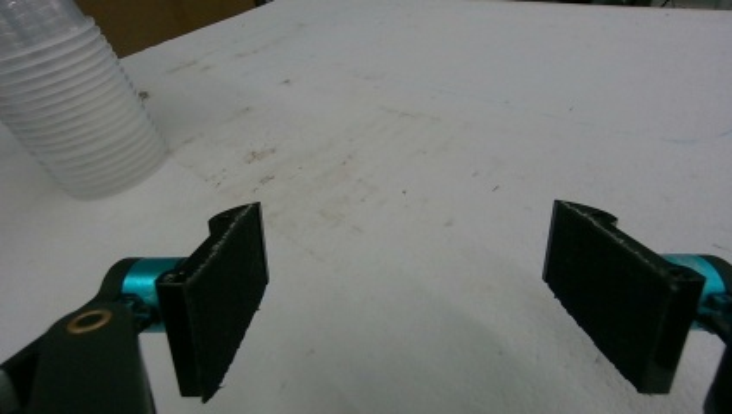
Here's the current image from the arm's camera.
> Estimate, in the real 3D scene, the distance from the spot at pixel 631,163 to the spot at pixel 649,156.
0.4 in
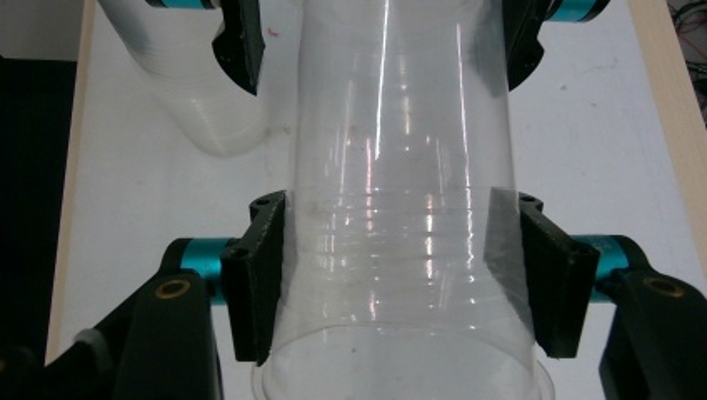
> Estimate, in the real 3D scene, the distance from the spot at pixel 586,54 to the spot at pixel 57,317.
19.1 in
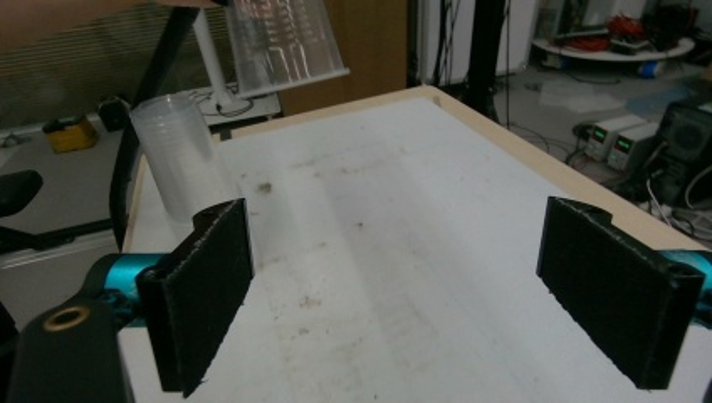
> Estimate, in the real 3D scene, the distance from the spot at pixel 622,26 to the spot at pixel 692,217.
63.8 in
